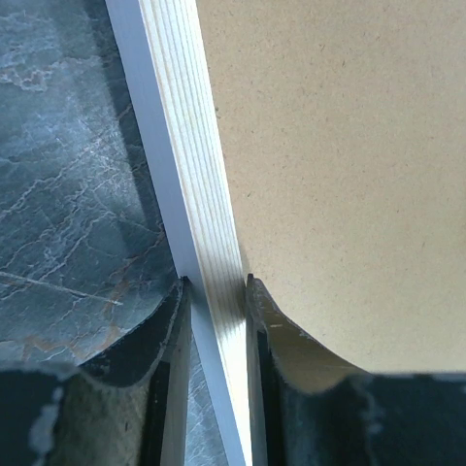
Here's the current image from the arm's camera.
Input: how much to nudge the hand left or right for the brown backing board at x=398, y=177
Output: right: 8.3 centimetres
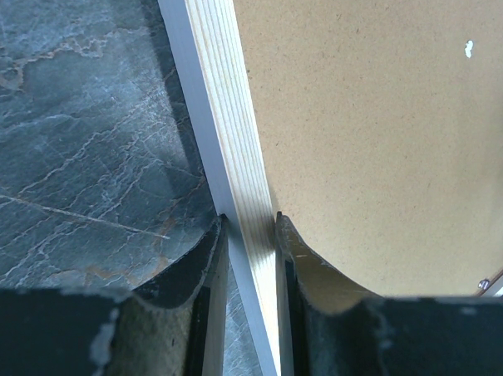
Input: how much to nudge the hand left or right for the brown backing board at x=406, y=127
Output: right: 8.4 centimetres
